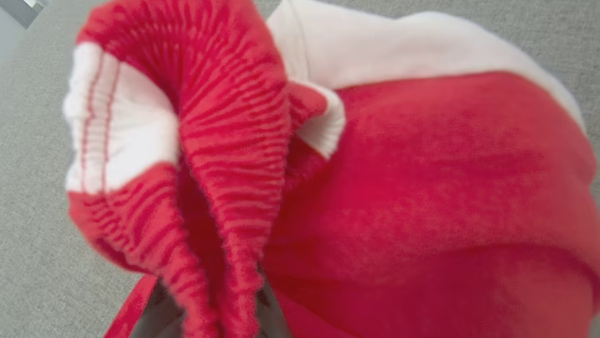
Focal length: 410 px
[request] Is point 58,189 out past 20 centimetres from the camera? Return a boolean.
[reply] true
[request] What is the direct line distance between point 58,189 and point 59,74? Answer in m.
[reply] 0.130 metres
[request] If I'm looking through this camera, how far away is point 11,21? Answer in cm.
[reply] 79.2 centimetres
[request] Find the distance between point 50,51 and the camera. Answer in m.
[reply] 0.361 metres
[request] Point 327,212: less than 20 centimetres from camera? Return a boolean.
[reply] true
